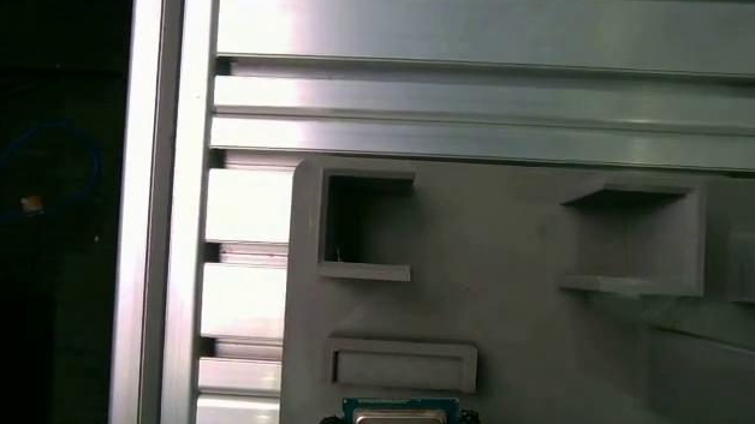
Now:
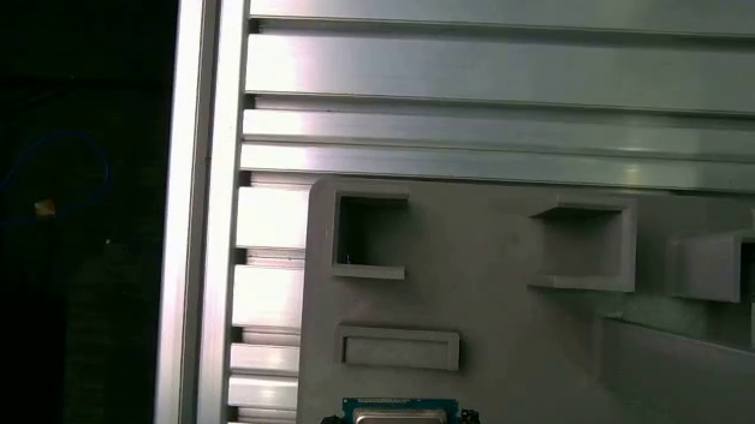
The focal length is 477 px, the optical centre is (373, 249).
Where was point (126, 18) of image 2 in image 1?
[116, 7]
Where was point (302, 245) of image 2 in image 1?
[285, 239]
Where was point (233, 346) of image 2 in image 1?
[202, 361]
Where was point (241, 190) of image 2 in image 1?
[211, 172]
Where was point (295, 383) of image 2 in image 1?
[276, 405]
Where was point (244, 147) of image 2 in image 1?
[216, 120]
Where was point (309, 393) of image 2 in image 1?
[293, 415]
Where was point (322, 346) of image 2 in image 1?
[309, 361]
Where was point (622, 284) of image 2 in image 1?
[687, 286]
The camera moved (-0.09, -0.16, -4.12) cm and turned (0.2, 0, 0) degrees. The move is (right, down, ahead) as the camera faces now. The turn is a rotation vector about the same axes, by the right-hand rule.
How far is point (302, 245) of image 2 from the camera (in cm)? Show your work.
Same point in image 1: (285, 239)
Lens distortion: small
With the camera's turn undone = (285, 239) rotated by (-0.2, 0, 0) degrees = (285, 241)
Disparity in x = 285 - 302 = -17 px
Pixels from centre = 285 - 373 = -88 px
Depth = (focal length * move right - pixels from centre * move ahead) / disparity = (477 * (-0.09) - (-88) * (-4.12)) / (-17) = (-42.93 - 362.56) / (-17) = -405.49 / (-17) = 23.9 cm
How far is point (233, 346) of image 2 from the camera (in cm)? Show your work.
Same point in image 1: (202, 361)
Lens distortion: small
With the camera's turn undone = (202, 361) rotated by (-0.2, 0, 0) degrees = (202, 363)
Disparity in x = 202 - 233 = -31 px
Pixels from centre = 202 - 373 = -171 px
Depth = (focal length * move right - pixels from centre * move ahead) / disparity = (477 * (-0.09) - (-171) * (-4.12)) / (-31) = (-42.93 - 704.52) / (-31) = -747.45 / (-31) = 24.1 cm
